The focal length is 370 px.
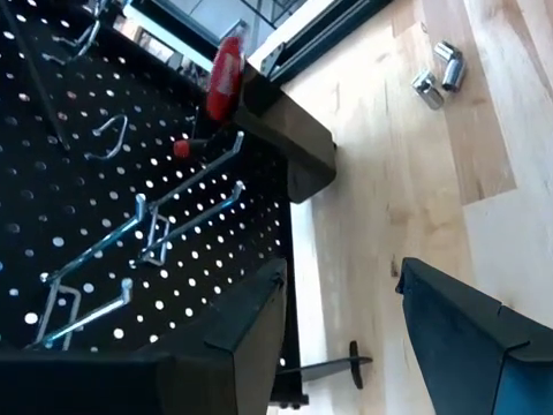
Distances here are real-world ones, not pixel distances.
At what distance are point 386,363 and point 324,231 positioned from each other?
0.161 m

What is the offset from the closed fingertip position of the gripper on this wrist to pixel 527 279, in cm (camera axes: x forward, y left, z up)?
(13.0, -15.0, -2.9)

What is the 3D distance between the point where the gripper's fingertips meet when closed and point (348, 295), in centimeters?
26.1

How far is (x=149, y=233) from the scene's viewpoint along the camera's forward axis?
0.302 metres

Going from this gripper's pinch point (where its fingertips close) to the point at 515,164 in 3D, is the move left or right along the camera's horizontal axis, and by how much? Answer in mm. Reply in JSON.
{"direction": "right", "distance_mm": 165}

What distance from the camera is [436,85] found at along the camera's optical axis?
0.363 m

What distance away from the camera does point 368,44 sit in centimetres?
48.4

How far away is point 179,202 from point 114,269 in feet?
0.280

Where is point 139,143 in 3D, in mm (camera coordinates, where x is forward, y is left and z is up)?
(334, 116, 55)

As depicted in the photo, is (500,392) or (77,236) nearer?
(500,392)

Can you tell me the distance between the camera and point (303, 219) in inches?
17.93

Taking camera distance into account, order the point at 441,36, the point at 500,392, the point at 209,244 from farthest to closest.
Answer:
the point at 441,36 → the point at 209,244 → the point at 500,392

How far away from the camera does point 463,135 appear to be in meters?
0.319

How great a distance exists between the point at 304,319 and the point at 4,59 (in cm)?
33.2

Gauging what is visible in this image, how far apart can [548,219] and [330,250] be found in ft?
0.688

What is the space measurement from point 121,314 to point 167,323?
0.034 m

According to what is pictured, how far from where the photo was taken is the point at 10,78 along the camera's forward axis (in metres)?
0.280

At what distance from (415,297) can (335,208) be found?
0.330m

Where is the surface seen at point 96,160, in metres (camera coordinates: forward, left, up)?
(0.298, 0.136, 0.035)

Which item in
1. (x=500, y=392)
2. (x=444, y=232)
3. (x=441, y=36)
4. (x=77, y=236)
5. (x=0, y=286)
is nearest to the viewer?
(x=500, y=392)

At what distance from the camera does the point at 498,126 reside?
29.6 centimetres

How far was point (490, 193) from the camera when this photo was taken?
0.281 metres

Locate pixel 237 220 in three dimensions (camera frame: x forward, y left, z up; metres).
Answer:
(0.379, 0.038, -0.013)

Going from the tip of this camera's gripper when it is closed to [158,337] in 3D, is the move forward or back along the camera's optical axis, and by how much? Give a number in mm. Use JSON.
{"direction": "forward", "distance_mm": 166}

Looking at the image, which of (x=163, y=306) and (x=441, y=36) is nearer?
(x=163, y=306)

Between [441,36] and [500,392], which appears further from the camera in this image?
[441,36]

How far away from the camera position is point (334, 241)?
0.398 meters
